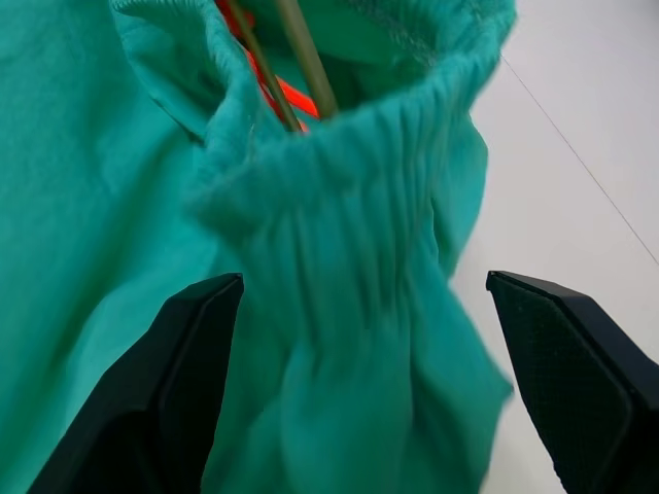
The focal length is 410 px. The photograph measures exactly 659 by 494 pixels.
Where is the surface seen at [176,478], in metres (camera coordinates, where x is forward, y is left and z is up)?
(0.064, 0.024, -0.037)

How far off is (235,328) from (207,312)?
20 millimetres

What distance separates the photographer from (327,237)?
0.083m

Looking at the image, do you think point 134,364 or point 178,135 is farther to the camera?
point 178,135

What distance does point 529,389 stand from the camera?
0.287ft

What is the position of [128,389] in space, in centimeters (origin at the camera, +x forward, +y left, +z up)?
(6.0, 3.0, -2.1)

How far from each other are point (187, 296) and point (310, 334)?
30mm

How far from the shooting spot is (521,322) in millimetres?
91

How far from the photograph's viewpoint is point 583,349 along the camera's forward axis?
0.068 metres

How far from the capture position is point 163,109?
15.6 cm

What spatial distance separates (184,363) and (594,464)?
6.9 centimetres

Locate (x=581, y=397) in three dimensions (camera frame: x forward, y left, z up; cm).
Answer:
(6.9, -4.4, -2.6)

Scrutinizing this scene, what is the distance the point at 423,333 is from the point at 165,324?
0.210 ft

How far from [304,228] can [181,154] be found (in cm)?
9.5

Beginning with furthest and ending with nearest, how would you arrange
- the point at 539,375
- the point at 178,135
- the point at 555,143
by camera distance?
1. the point at 555,143
2. the point at 178,135
3. the point at 539,375

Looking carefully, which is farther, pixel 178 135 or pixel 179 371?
pixel 178 135

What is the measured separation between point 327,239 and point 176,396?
0.040 m

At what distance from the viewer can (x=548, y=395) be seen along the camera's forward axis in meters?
0.079

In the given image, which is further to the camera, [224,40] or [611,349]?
[224,40]

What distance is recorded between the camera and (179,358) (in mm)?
65

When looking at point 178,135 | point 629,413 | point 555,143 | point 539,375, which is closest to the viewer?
point 629,413

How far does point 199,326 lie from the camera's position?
0.073 meters

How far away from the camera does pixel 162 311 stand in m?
0.077
